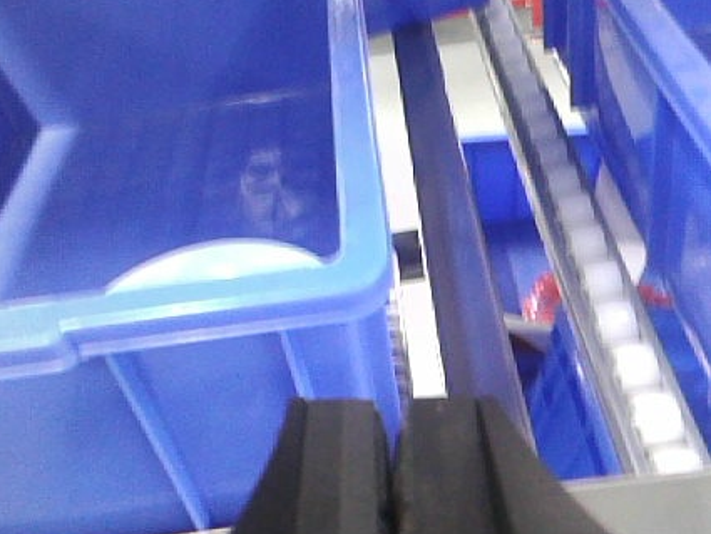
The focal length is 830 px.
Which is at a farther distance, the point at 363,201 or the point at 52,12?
the point at 52,12

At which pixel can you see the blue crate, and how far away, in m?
(153, 312), 0.302 m

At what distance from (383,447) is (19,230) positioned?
611 millimetres

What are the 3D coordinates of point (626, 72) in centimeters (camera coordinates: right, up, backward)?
(15.9, 11.4, -47.7)

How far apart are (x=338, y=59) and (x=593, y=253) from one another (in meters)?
0.225

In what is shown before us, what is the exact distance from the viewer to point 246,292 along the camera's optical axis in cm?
30.0

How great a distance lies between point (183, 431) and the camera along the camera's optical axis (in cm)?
37.3

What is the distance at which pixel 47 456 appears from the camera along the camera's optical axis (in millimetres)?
378

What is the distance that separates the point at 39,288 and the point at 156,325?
1.086 ft

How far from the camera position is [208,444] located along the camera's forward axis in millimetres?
381

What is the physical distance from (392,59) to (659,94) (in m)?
0.365

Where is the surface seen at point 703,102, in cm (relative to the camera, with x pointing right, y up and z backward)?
(14.4, 6.8, -33.8)

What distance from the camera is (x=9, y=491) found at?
39.2 centimetres

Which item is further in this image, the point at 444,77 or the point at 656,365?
the point at 444,77

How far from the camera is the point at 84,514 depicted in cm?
40.9

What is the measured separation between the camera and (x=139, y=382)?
1.155ft

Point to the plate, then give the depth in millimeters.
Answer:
[211,265], 499 millimeters

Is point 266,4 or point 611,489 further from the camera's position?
point 266,4

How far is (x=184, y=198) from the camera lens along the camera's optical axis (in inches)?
25.52
